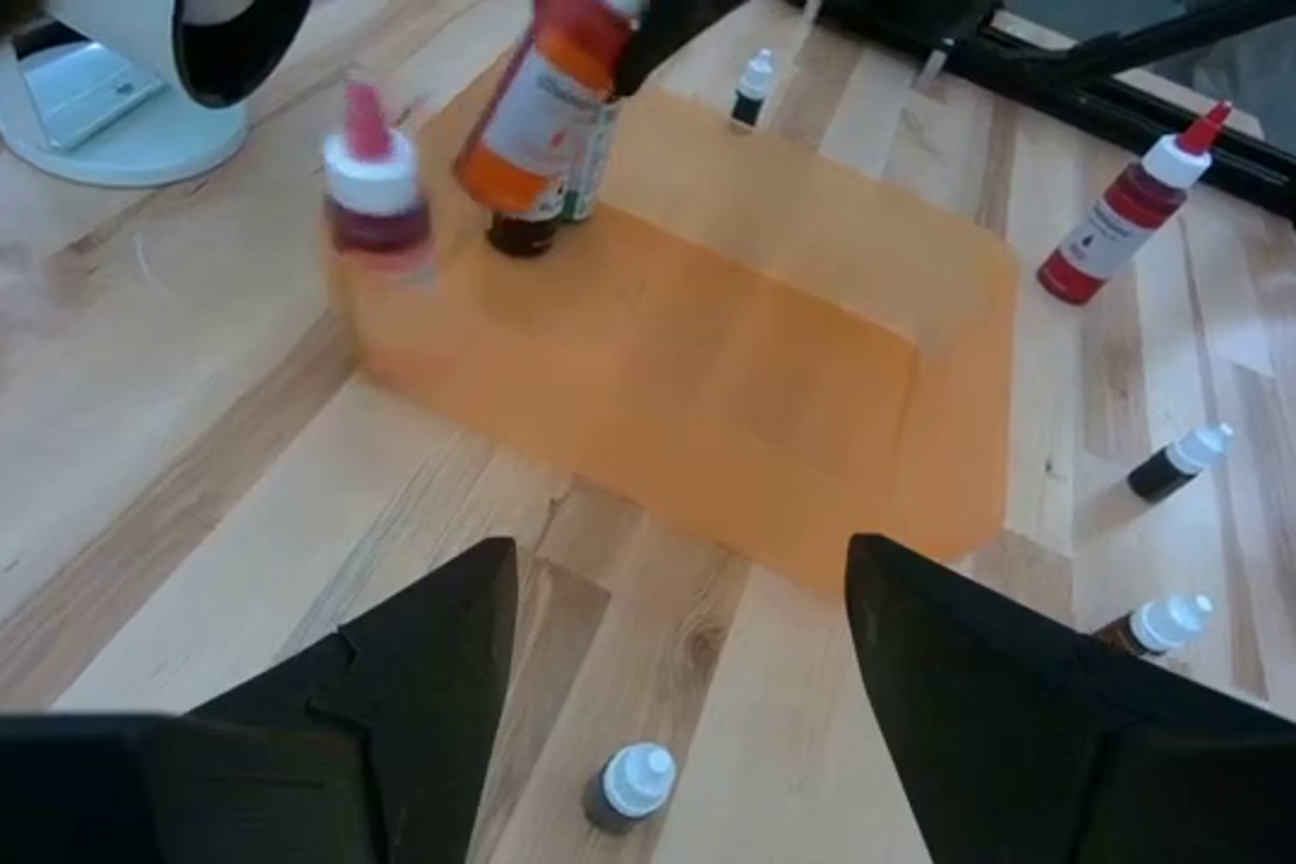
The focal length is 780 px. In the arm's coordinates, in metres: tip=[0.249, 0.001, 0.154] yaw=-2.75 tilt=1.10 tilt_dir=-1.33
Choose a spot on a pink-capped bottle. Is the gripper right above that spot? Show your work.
Pink-capped bottle: pixel (375, 198)
Spot straight below the gripper: (506, 858)
Error right in the image ≈ -0.073 m
Error up in the image ≈ 0.166 m
Image right, in the arm's axes = (cos(yaw), sin(yaw)) = (cos(-2.75), sin(-2.75)) = (-0.924, -0.382)
Image up, in the arm's axes = (-sin(yaw), cos(yaw)) = (0.382, -0.924)
Move = error right · image right + error up · image up = -0.073 · (-0.924, -0.382) + 0.166 · (0.382, -0.924) = (0.131, -0.125) m
New position = tip + move = (0.249, 0.001) + (0.131, -0.125) = (0.380, -0.124) m
Distance to move = √(0.131² + (-0.125)²) = 0.181 m
Lined up (within 0.02 m)? 0.181 ≥ 0.02, so no
